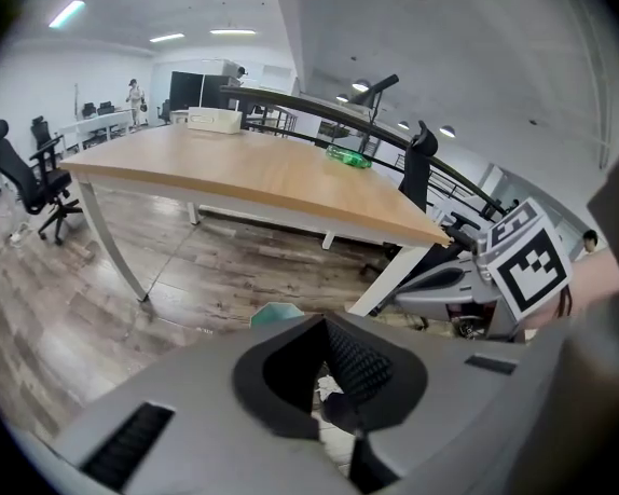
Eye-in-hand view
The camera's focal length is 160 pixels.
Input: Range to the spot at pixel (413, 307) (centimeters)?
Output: 17.5cm
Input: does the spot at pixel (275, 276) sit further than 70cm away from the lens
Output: yep
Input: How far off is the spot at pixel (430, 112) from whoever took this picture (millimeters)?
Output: 3620mm
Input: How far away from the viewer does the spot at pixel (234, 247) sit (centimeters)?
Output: 107.4cm
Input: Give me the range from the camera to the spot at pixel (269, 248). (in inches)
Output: 45.9in
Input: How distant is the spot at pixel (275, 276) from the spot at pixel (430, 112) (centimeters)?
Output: 694.3cm
